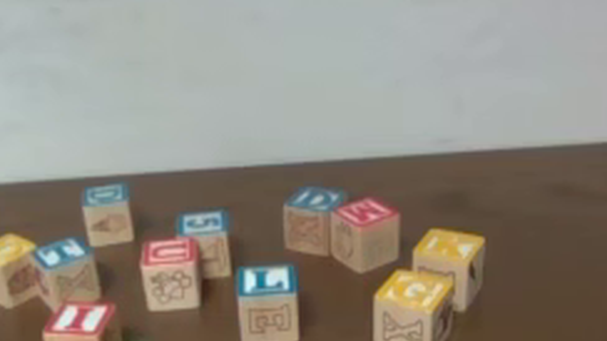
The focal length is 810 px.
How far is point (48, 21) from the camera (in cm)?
57.6
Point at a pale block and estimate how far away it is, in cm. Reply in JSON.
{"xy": [411, 319], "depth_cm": 38.5}
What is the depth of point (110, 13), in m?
0.571
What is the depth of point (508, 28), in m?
0.553
